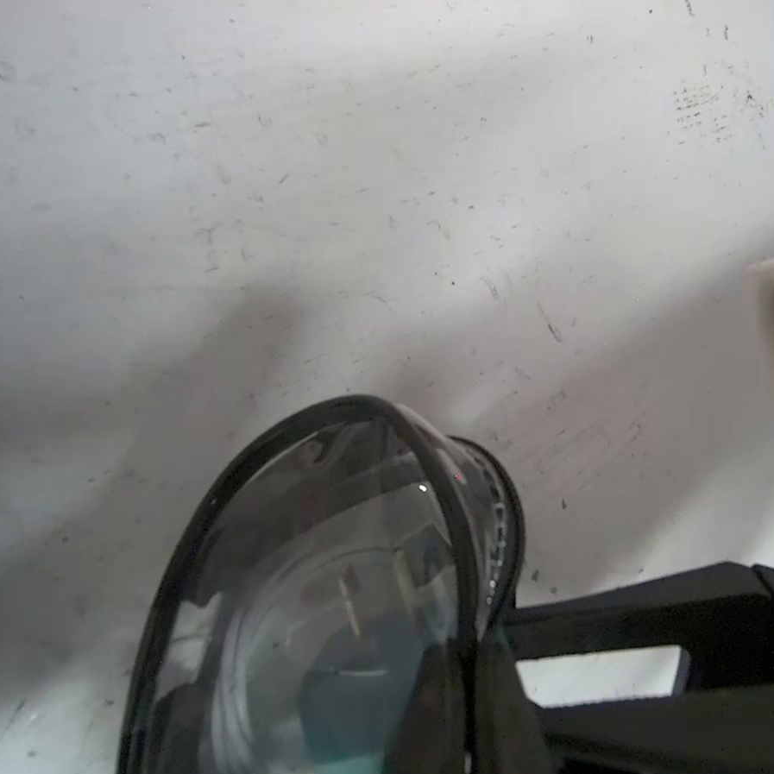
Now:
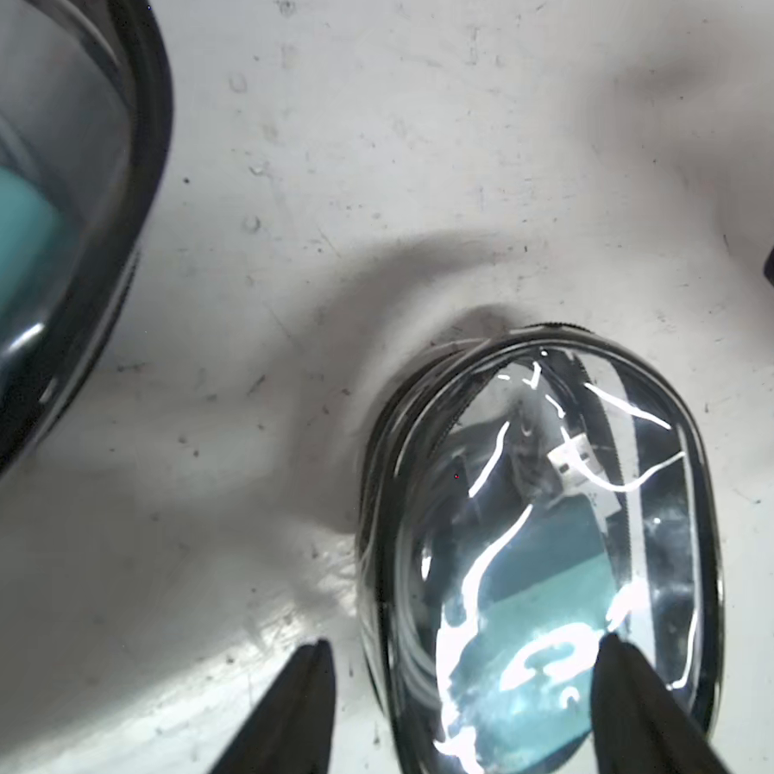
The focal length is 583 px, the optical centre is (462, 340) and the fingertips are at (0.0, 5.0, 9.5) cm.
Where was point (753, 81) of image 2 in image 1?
[550, 156]
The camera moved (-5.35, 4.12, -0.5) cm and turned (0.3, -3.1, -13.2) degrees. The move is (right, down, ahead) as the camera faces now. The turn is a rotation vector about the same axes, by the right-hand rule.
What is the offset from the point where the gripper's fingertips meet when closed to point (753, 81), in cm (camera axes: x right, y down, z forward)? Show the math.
In image 1: (550, 156)
Lens distortion: small
Without the rotation = (550, 156) rotated by (-0.3, 3.1, 13.2) degrees = (622, 186)
Shift in x = 622 − 753 = -131 px
Pixels from centre = 622 − 462 = 160 px
Depth = (focal length × move right − pixels from centre × move ahead) ÷ shift = (583 × (-5.35) − 160 × (-0.5)) ÷ (-131) = (-3119.05 − (-80)) ÷ (-131) = -3039.05 ÷ (-131) = 23.2 cm
Right of the camera ≈ 11.6 cm
Down from the camera ≈ -9.7 cm
From the fingertips = (right, down, depth) − fingertips = (11.6, -9.7, 23.2) − (0.0, 5.0, 9.5) = (11.6, -14.7, 13.7) cm
Between the fingers? no
